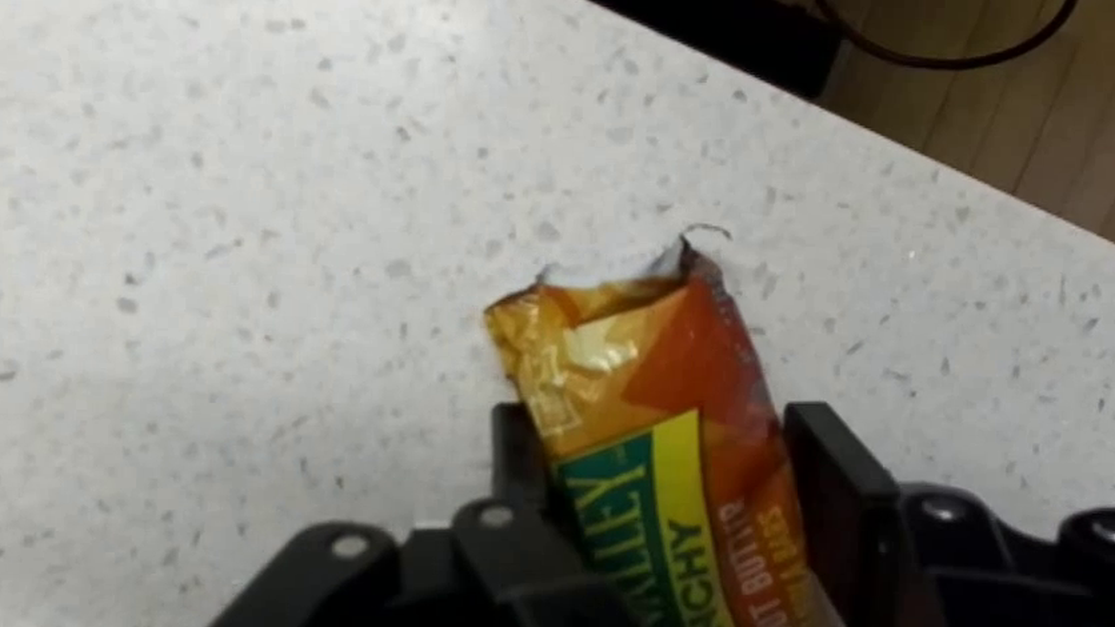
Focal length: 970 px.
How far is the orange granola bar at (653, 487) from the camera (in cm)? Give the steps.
Actual size ≈ 3.6 cm
Endpoints: (575, 518), (783, 438)
Size in the image = √((783 - 575)² + (518 - 438)²) = 223 px
Depth = focal length × actual size / size in the image = 970 × 3.6 / 223 = 15.7 cm
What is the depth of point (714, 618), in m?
0.154
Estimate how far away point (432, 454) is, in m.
0.174
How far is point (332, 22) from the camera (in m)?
0.165
